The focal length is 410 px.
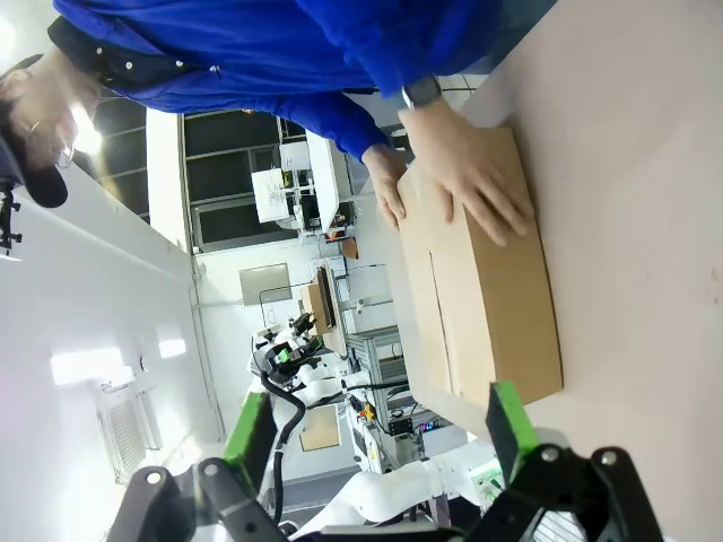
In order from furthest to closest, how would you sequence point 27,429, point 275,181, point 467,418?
point 275,181
point 27,429
point 467,418

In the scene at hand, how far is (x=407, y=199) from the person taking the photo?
0.632 m

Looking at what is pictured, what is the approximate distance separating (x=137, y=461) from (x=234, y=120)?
4.531 m

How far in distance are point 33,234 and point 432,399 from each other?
242.3 centimetres

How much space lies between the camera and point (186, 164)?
5191 millimetres

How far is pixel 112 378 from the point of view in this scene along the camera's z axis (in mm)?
2647

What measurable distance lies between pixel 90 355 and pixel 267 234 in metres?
3.315

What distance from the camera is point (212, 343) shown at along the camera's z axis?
17.492ft

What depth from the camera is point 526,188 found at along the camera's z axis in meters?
0.486

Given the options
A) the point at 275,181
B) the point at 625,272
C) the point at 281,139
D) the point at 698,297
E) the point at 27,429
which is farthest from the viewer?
the point at 281,139

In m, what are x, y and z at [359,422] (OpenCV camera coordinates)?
(-0.018, 0.995, 2.731)

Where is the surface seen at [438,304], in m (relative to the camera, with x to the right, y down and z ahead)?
(0.112, 0.036, 0.592)

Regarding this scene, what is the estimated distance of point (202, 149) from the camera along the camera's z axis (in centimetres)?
522.8

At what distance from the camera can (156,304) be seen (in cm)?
392.7

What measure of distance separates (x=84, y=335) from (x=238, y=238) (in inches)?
124.75

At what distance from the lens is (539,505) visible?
7.7cm

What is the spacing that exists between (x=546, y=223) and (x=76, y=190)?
3173mm

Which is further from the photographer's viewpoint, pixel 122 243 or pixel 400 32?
pixel 122 243

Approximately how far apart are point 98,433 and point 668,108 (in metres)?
3.076

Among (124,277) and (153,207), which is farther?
(153,207)

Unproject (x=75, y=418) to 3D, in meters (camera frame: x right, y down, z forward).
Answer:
(-1.793, 0.865, 2.004)

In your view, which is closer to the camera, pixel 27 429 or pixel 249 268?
pixel 27 429

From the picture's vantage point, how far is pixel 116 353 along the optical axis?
2.803 meters
